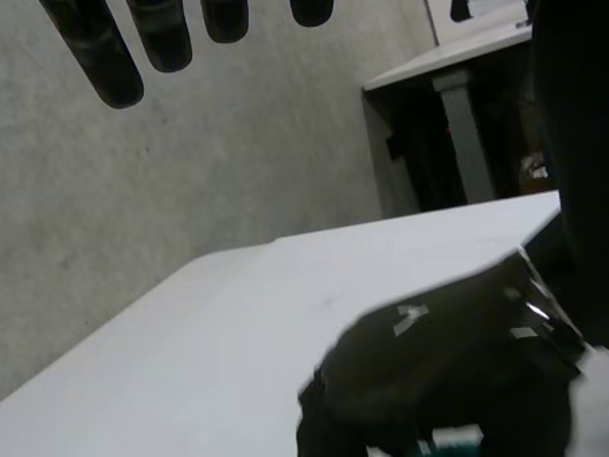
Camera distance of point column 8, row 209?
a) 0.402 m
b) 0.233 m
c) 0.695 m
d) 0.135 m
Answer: c) 0.695 m
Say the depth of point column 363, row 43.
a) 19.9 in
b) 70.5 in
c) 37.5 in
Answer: b) 70.5 in
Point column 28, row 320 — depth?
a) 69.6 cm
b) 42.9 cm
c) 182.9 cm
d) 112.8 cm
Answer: a) 69.6 cm
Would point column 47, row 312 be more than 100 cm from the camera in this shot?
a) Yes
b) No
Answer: b) No
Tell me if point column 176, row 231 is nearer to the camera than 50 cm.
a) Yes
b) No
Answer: b) No
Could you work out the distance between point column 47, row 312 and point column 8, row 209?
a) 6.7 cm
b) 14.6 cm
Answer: b) 14.6 cm
